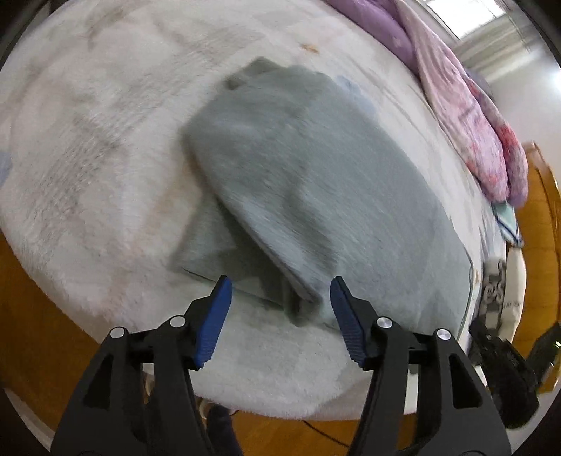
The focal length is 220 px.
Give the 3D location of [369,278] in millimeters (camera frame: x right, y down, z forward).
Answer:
(66, 39, 144)

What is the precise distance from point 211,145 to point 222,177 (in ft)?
0.089

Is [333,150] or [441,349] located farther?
[333,150]

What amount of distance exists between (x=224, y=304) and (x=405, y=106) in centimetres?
47.9

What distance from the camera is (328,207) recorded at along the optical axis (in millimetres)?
137

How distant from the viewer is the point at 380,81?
319 mm

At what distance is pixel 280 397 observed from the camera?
147mm

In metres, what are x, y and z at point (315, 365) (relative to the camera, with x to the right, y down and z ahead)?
(0.032, 0.129, 0.164)

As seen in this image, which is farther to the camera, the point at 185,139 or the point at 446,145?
the point at 446,145

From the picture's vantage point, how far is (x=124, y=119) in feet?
0.443

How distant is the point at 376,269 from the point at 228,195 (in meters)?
0.118

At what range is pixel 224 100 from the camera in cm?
15.0

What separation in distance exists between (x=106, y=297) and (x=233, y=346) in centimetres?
10.3

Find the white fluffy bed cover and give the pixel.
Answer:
(88, 158)

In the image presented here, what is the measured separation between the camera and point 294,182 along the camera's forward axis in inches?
5.27

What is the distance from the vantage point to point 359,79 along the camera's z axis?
0.282 m

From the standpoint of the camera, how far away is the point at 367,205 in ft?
0.495

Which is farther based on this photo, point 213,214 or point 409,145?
point 409,145
